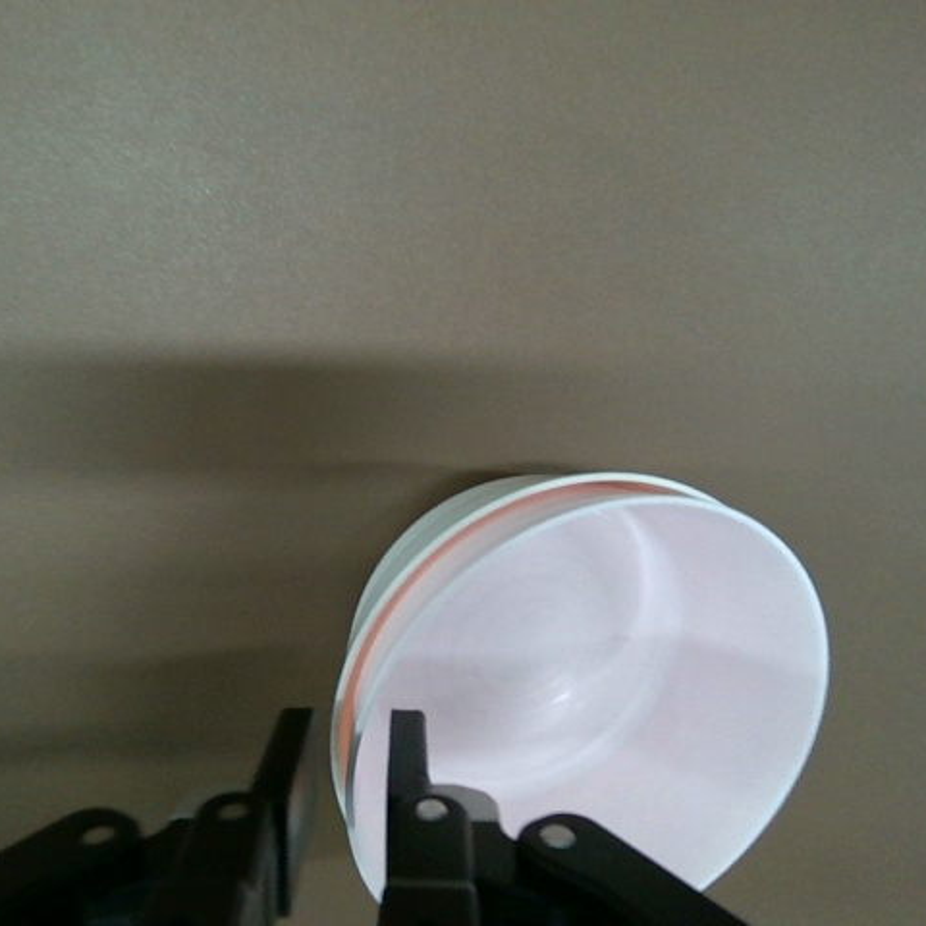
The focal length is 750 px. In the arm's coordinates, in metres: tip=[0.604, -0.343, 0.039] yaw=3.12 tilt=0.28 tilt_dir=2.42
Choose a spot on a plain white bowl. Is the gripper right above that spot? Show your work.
Plain white bowl: pixel (440, 525)
Going straight down, the gripper lands at: (350, 753)
Gap right in the image: about 0.027 m
Gap up in the image: about 0.044 m
Image right, in the arm's axes = (cos(yaw), sin(yaw)) = (cos(3.12), sin(3.12)) = (-1.000, 0.022)
Image up, in the arm's axes = (-sin(yaw), cos(yaw)) = (-0.022, -1.000)
Move = gap right * image right + gap up * image up = 0.027 * (-1.000, 0.022) + 0.044 * (-0.022, -1.000) = (-0.028, -0.043) m
Target = tip + move = (0.604, -0.343) + (-0.028, -0.043) = (0.576, -0.386) m
Distance to move = sqrt((-0.028)^2 + (-0.043)^2) = 0.051 m
Lined up (within 0.02 m)? 0.051 >= 0.02, so no
